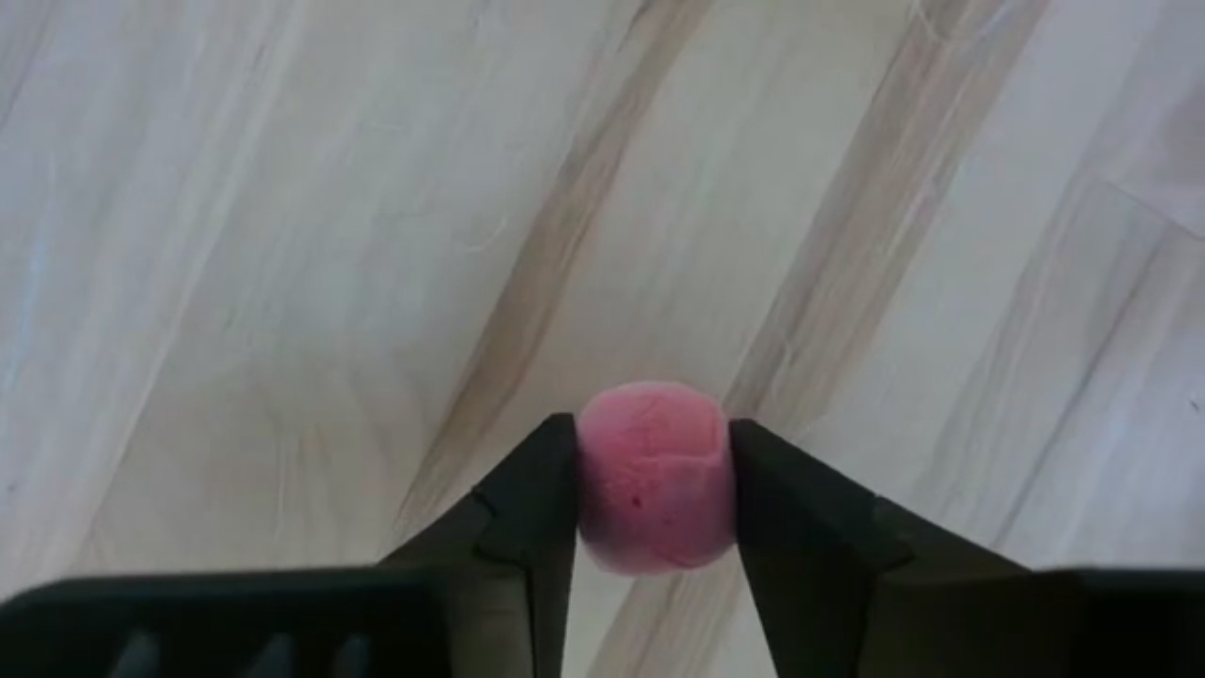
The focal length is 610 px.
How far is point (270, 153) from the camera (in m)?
0.102
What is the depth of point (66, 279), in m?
0.099
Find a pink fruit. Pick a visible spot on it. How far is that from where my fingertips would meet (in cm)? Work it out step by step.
Where the fingertips would meet: pixel (663, 450), depth ≈ 11.0 cm
Pink fruit: pixel (654, 473), depth ≈ 9.2 cm
Forward = object depth - fingertip depth = 9.2 - 11.0 = -1.8 cm
Right of the fingertips ≈ -0.3 cm
Down from the fingertips ≈ 0.0 cm
Straight-line distance = √(forward² + right² + down²) = √((-1.8)² + (-0.3)² + 0.0²) = 1.8 cm
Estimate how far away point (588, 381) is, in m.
0.114
